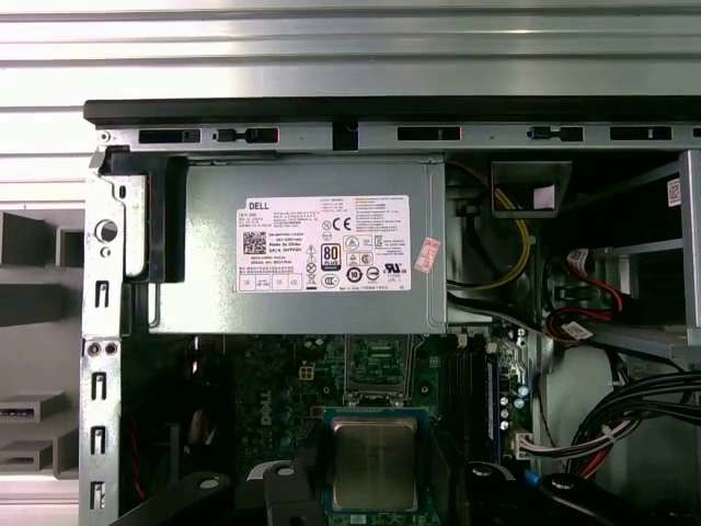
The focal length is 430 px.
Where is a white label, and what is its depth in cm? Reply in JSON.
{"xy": [346, 243], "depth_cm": 19.3}
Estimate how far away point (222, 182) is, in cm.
19.5
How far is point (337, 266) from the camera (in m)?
0.19
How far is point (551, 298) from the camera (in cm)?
33.8
